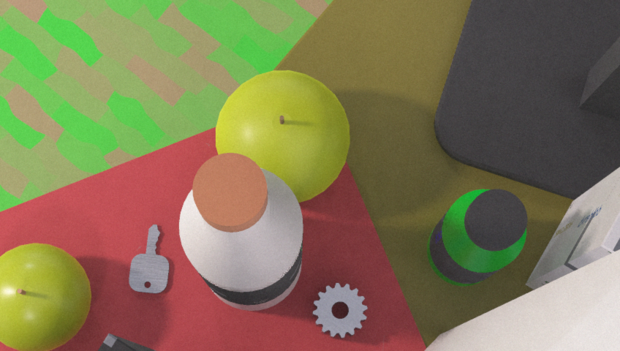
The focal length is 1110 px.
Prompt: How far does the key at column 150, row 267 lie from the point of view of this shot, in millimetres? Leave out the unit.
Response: 666

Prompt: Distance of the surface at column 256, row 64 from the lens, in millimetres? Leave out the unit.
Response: 1351

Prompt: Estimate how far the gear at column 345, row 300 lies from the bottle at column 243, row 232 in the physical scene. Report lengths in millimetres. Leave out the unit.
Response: 197

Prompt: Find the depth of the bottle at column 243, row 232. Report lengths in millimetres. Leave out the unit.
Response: 465

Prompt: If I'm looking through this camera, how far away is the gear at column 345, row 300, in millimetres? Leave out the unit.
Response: 649

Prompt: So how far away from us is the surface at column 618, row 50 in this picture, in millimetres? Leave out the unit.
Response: 615

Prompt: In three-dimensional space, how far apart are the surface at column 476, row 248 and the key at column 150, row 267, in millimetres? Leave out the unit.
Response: 206

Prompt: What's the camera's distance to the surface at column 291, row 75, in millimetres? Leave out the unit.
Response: 632

